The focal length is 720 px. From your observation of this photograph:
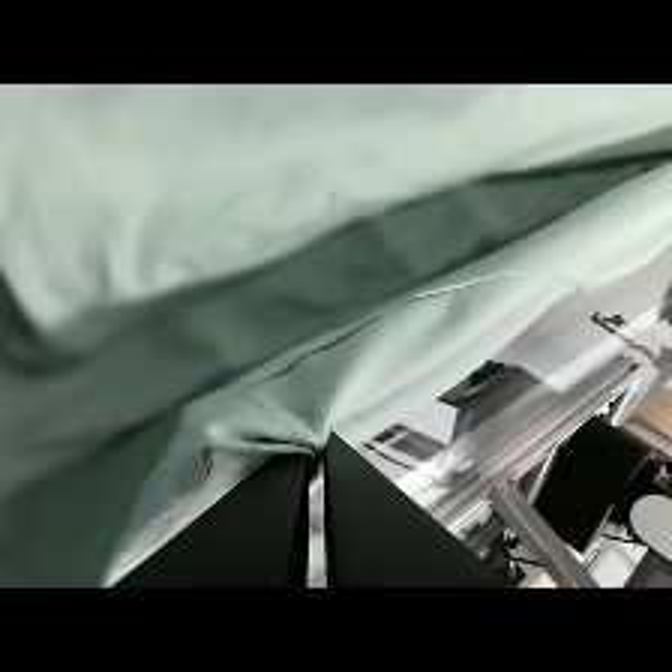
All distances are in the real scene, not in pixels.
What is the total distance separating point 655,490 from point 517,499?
0.17 m

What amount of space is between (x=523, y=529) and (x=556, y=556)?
0.114ft

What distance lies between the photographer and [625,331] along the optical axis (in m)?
0.75

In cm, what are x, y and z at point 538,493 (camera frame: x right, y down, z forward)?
(25.0, 16.2, 80.0)

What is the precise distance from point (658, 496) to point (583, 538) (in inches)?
3.70

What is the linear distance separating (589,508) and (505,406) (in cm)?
22.9

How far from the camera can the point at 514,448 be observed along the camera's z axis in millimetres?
696

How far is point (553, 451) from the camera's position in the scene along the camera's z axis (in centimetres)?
75.2

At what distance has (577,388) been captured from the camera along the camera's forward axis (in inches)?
29.23

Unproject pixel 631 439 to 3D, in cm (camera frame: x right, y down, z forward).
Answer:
(33.8, 9.8, 76.4)

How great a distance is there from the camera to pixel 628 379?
0.85 m

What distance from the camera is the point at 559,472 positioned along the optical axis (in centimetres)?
78.1

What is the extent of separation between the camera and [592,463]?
75.6cm

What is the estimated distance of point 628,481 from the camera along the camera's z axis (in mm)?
737

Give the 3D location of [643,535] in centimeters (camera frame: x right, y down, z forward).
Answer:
(33.2, 18.9, 72.6)

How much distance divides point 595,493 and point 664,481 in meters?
0.07

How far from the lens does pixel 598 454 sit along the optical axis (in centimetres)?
75.5
